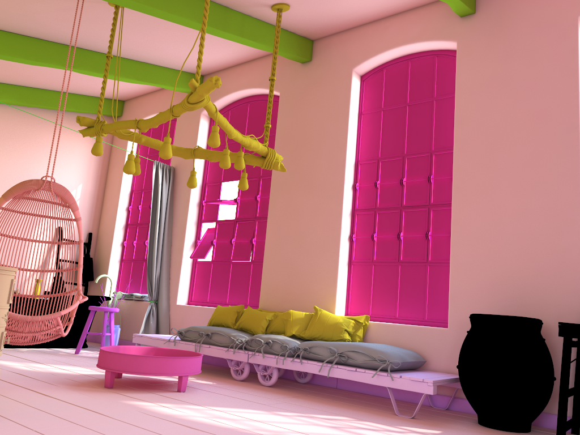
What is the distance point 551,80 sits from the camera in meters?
4.50

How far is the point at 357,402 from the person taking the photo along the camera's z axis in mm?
4379

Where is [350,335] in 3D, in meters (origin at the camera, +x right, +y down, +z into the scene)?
(0.59, 1.10, 4.93)

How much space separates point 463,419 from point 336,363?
44.1 inches

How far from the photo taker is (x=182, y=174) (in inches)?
293

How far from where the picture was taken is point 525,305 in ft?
14.0

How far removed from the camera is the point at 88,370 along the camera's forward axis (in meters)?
4.85

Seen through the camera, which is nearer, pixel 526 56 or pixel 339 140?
pixel 526 56

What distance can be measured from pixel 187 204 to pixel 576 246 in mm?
4966

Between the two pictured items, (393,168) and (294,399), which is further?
(393,168)

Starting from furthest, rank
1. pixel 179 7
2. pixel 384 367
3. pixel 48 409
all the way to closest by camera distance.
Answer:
pixel 179 7, pixel 384 367, pixel 48 409

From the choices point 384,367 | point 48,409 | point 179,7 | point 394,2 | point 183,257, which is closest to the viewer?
point 48,409

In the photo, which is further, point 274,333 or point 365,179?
point 365,179

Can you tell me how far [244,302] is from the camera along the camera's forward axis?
6.50m

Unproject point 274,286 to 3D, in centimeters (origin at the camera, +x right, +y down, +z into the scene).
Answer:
(-18, 75, 596)

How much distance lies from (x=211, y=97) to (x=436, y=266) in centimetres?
419

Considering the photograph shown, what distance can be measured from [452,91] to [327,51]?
66.8 inches

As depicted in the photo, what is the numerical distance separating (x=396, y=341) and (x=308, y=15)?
3.59 meters

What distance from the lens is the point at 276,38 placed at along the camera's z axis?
5.14 metres

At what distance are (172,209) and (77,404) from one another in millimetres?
4345

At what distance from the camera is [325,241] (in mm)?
5646

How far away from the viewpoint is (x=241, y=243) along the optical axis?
6717 mm

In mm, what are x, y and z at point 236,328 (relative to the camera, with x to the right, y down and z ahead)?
(-592, 1167, 5555)
